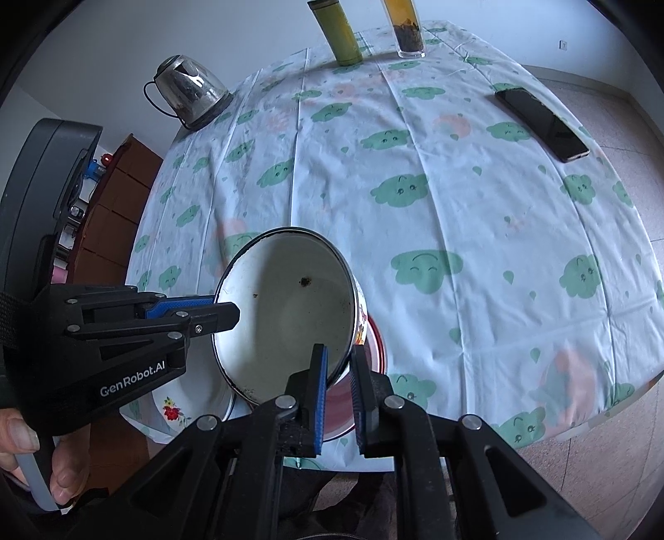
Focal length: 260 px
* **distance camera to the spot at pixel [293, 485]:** 51 centimeters
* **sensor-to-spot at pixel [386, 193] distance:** 27 centimeters
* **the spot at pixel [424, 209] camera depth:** 25 centimeters
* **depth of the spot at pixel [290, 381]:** 10 centimeters
